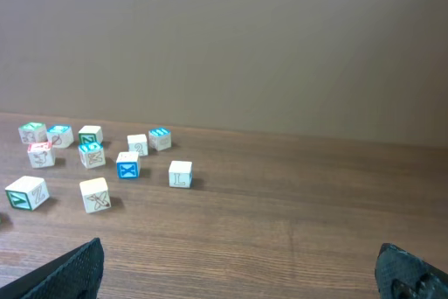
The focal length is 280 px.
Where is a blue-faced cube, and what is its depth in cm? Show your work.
Location: (182, 167)
Opposite edges: (180, 161), (180, 187)
Size in pixels = 187 - 161 = 26 px
True size: about 3.9 cm
Depth = focal length * true size / size in pixels = 280 * 3.9 / 26 = 42.0 cm
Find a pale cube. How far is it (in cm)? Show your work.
Location: (94, 189)
Opposite edges: (92, 179), (99, 210)
Size in pixels = sqrt((99 - 92)^2 + (210 - 179)^2) = 32 px
True size: about 4.1 cm
Depth = focal length * true size / size in pixels = 280 * 4.1 / 32 = 35.9 cm
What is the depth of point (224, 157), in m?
0.52
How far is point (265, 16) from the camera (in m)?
0.53
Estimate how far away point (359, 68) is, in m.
0.57
